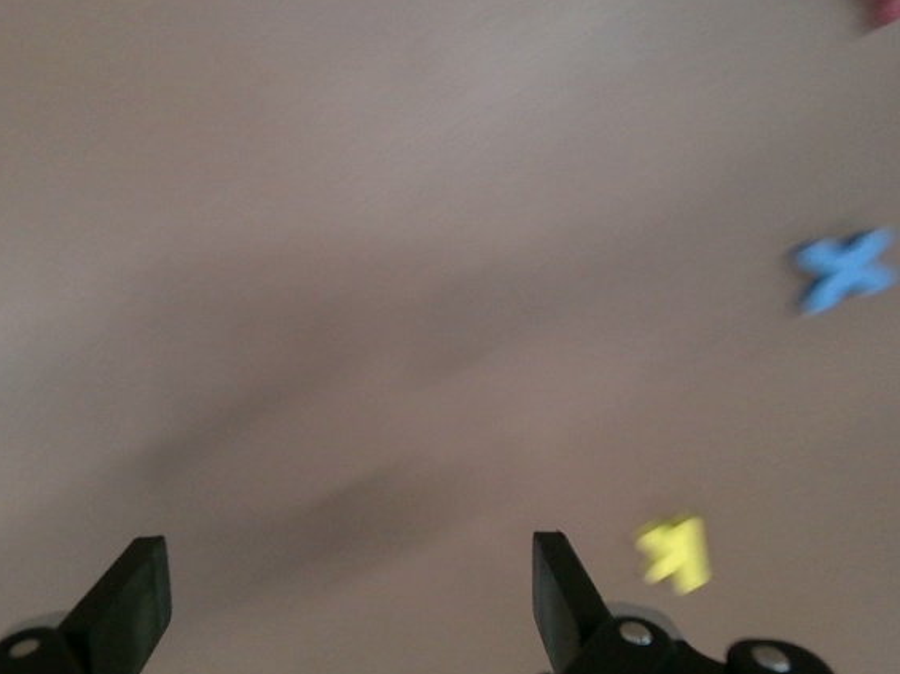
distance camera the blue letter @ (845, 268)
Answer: About 25.2 cm
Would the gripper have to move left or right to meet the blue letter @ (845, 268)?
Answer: Right
